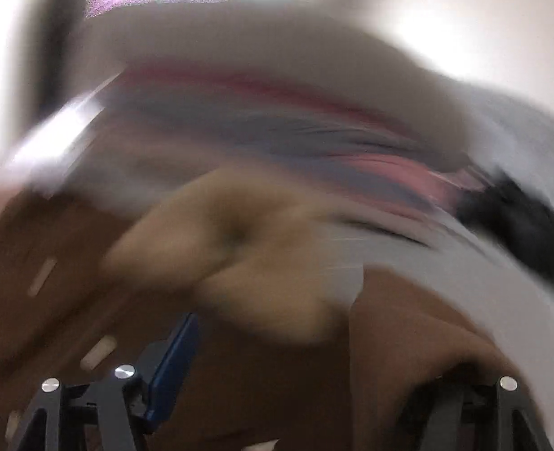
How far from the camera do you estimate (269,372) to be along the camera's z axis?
24.8cm

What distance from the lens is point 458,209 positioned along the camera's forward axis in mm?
748

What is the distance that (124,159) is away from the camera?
19.97 inches

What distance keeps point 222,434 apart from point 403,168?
1.825 ft

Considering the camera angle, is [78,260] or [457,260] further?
[457,260]

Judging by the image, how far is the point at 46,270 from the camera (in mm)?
264

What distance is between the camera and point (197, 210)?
0.413m

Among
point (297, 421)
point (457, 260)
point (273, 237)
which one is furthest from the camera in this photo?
point (457, 260)

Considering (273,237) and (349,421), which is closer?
(349,421)

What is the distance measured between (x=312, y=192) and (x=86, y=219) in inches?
15.68

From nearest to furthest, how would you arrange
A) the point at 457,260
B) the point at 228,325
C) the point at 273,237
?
the point at 228,325
the point at 273,237
the point at 457,260

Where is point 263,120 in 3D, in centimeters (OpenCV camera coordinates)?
(-2.6, -20.0, 50.4)

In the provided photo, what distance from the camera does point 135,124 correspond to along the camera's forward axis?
51.0 cm

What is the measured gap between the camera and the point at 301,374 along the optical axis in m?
0.253

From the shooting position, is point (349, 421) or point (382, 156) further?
point (382, 156)

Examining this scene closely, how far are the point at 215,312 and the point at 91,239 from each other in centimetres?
21.9

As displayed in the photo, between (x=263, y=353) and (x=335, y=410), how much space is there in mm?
95

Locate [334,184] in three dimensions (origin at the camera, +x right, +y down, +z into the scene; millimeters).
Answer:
(107, -77, 513)

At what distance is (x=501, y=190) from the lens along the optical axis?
0.822 metres

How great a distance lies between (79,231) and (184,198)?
6.98 inches

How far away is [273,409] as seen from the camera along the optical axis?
213 millimetres

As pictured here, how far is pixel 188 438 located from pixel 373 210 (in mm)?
481

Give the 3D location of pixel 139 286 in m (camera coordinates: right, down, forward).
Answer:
(-0.165, 0.071, 0.300)
